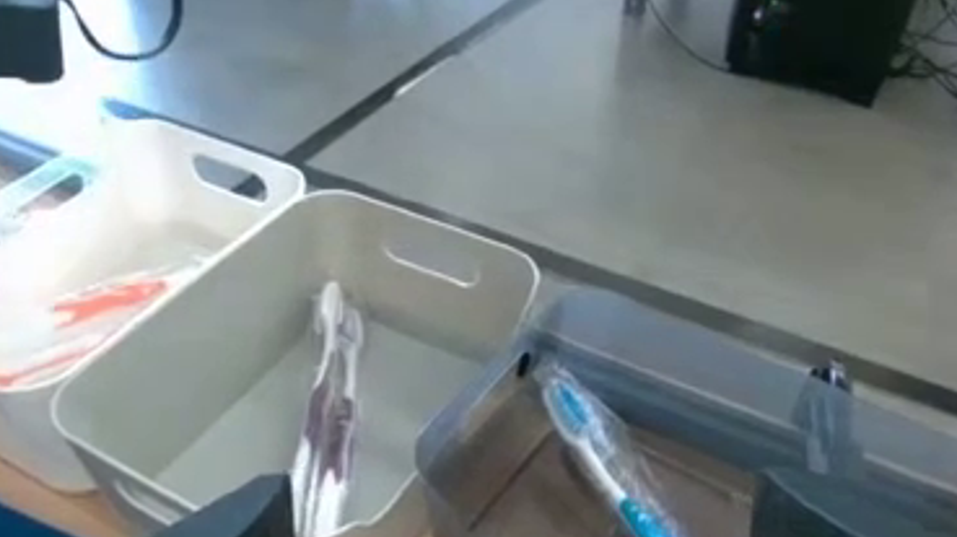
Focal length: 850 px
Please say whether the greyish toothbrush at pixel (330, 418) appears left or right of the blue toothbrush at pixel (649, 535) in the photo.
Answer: left
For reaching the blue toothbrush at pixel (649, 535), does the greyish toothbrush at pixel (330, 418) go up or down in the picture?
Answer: down
